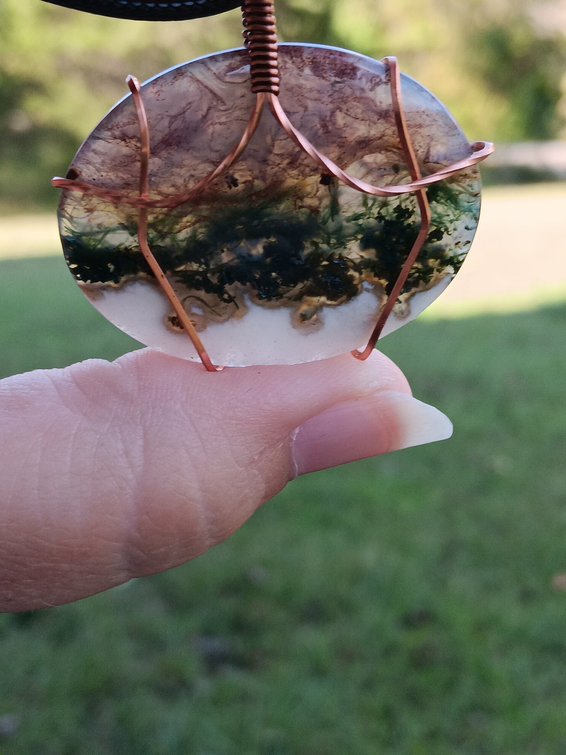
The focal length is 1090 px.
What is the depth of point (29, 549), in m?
0.108
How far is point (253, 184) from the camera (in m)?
0.109
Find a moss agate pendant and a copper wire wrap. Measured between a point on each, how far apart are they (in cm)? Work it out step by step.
Moss agate pendant: at (268, 210), depth ≈ 11.0 cm
Copper wire wrap: at (268, 93), depth ≈ 10.6 cm
Offset in the image plane ≈ 1.1 cm
Depth offset = 11.0 - 10.6 = 0.4 cm
Distance = √(offset in the image plane² + depth offset²) = √(1.1² + 0.4²) = 1.2 cm
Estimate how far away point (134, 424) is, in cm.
11.1
